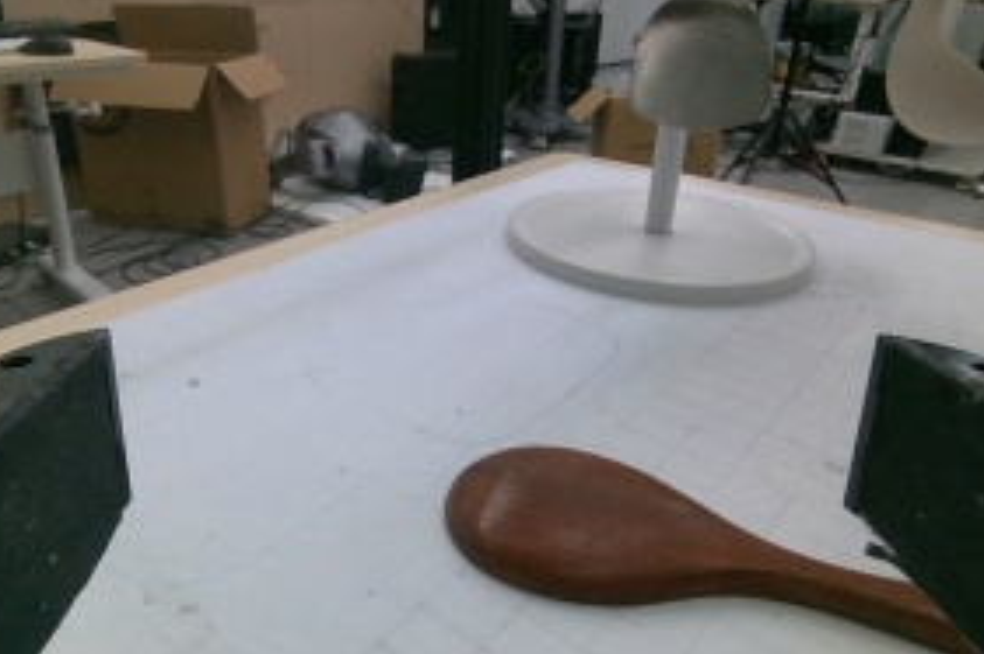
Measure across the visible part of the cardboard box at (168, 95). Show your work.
Physical size ≈ 68.2 cm
Opposite edges: (160, 225), (175, 5)
Size in the image = sqrt((175 - 160)^2 + (225 - 5)^2) = 221 px
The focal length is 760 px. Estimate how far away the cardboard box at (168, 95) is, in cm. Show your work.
Depth = focal length * physical size / size in the image = 760 * 68.2 / 221 = 234.5 cm
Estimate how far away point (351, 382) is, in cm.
36.4
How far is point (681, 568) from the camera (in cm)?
24.2
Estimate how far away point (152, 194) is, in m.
2.373
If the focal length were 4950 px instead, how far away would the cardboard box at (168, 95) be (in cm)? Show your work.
Depth = focal length * physical size / size in the image = 4950 * 68.2 / 221 = 1527.6 cm
